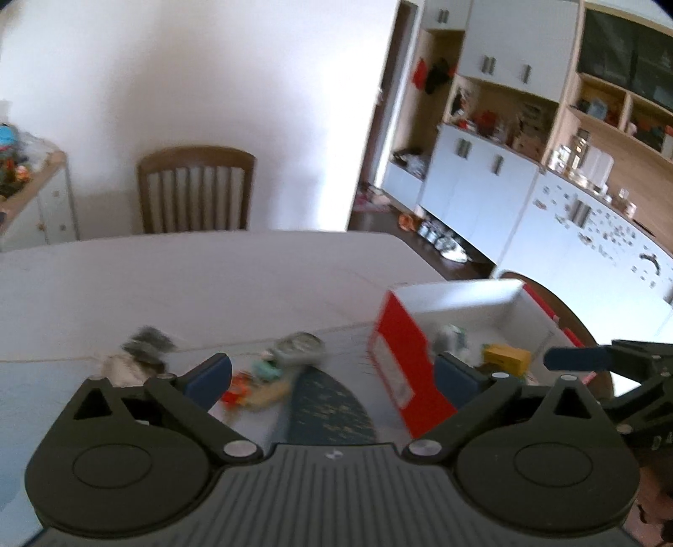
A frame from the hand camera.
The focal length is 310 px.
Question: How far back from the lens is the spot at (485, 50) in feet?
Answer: 5.3 feet

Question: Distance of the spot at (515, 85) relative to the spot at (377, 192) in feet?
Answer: 5.3 feet

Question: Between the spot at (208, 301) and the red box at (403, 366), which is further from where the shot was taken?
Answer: the spot at (208, 301)

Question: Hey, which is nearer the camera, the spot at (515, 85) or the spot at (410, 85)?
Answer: the spot at (515, 85)

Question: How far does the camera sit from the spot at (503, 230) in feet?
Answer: 6.0 feet

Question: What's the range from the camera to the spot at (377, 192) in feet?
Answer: 9.3 feet

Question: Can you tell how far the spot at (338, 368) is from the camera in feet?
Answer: 1.2 feet

